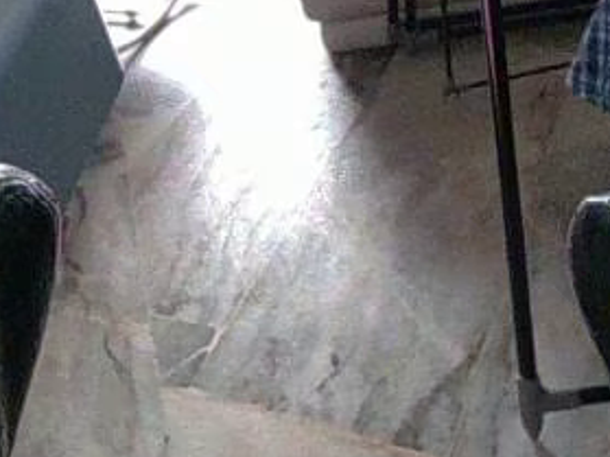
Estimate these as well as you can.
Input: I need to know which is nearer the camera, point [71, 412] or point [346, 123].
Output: Point [71, 412].
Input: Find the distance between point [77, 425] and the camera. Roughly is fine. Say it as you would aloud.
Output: Thirty-nine inches.
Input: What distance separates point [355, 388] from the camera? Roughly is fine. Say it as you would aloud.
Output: Thirty-nine inches.
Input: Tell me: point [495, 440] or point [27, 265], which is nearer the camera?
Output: Point [27, 265].
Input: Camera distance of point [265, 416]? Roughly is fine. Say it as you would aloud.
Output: Thirty-eight inches.
